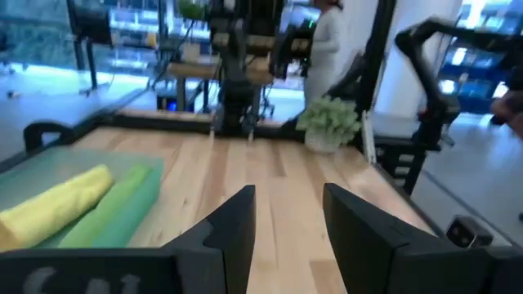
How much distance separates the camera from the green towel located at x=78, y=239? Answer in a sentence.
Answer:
The green towel located at x=78, y=239 sits about 282mm away.
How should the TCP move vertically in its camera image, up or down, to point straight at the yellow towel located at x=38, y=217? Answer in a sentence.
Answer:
I'd say down.
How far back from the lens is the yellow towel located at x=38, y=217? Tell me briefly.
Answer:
Roughly 321mm.
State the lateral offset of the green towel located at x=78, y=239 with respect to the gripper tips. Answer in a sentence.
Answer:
It comes to 210mm to the left.
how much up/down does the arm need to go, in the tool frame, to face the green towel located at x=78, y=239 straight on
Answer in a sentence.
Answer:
Go 132mm down.
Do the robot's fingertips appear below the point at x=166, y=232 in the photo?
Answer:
No.
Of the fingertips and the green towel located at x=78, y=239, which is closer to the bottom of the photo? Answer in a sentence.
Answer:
The green towel located at x=78, y=239 is nearer the bottom of the photo than the fingertips.
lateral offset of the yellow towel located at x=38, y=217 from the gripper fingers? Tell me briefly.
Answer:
287mm to the left.
